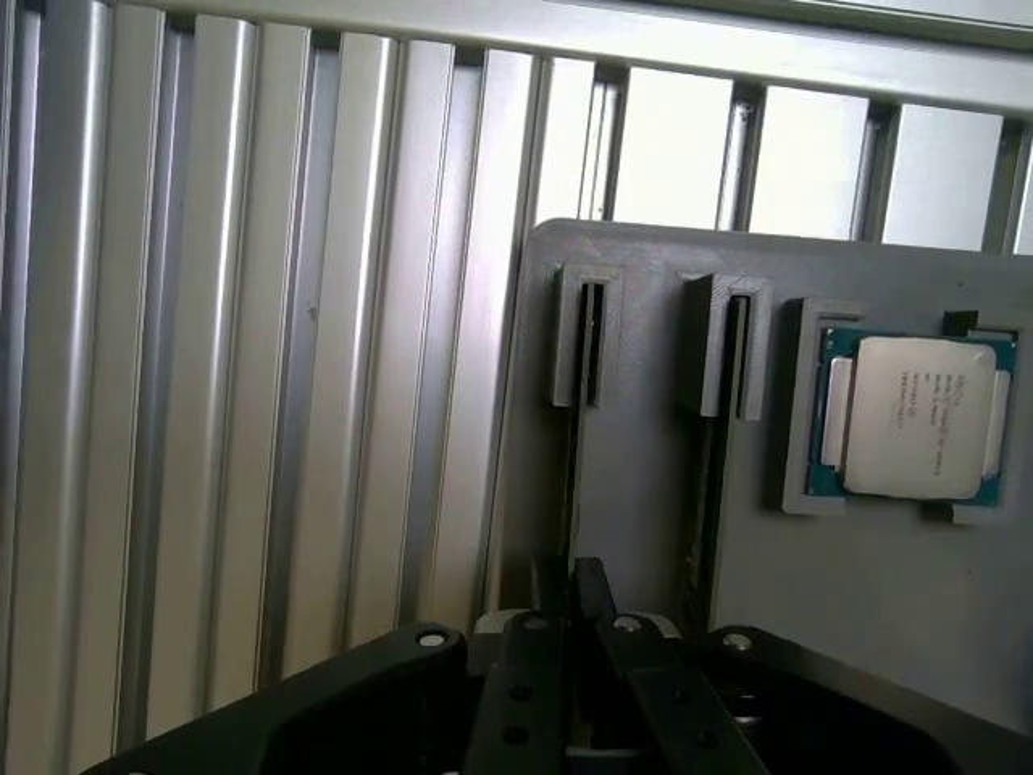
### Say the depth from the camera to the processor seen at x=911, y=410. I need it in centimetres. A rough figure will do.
16 cm

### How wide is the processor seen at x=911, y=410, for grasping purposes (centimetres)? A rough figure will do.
5 cm

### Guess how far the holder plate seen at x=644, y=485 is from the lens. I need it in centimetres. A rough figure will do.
18 cm

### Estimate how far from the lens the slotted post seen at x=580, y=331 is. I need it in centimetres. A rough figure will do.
16 cm

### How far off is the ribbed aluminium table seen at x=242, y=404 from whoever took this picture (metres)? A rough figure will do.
0.18 m

